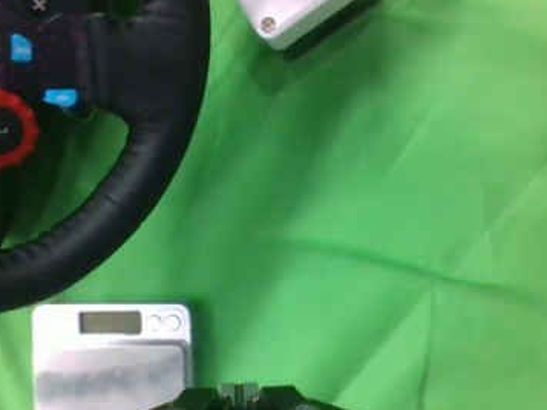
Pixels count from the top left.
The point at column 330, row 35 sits 41.3 centimeters from the camera.
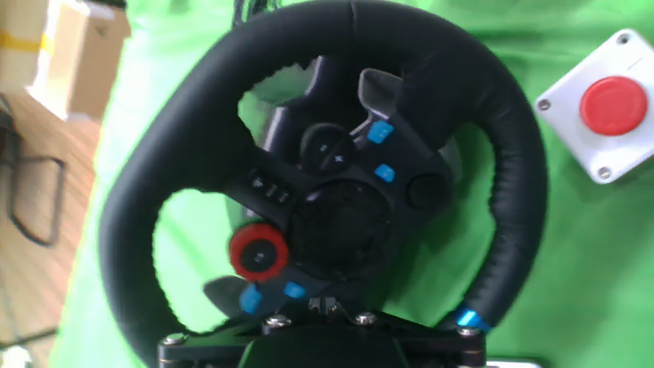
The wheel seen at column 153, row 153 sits 22.9 centimeters from the camera.
